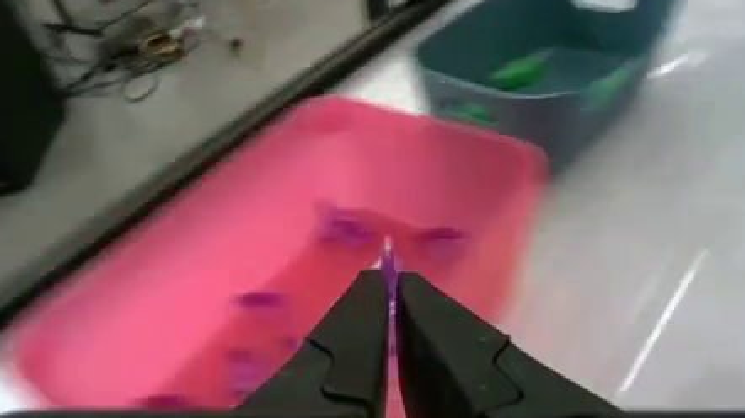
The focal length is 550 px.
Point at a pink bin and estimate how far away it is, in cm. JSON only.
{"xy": [162, 332], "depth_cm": 23.8}
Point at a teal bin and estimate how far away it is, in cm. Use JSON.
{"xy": [533, 66], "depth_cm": 36.6}
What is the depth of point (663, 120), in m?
0.31
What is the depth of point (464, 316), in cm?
8.4
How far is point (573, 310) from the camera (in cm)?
23.2
